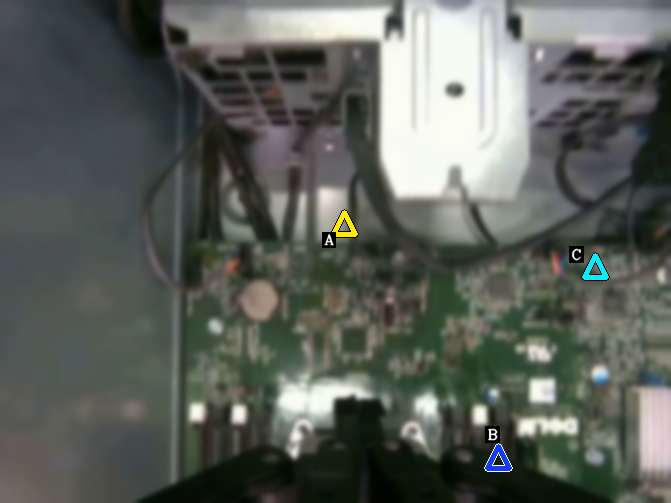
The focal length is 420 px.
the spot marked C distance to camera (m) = 0.212
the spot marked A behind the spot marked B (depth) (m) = 0.123
